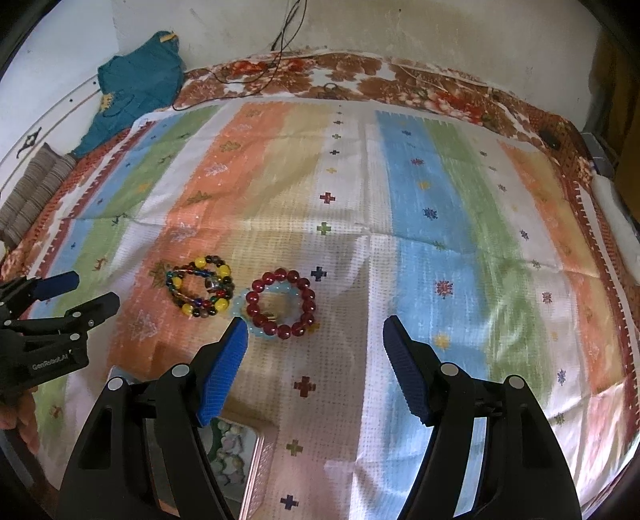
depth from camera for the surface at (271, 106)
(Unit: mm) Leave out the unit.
482

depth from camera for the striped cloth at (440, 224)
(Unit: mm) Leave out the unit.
296

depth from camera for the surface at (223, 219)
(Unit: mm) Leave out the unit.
299

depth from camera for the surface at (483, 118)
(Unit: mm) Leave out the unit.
498

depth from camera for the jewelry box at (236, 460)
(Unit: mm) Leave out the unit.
151

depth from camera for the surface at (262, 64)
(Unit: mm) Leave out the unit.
631

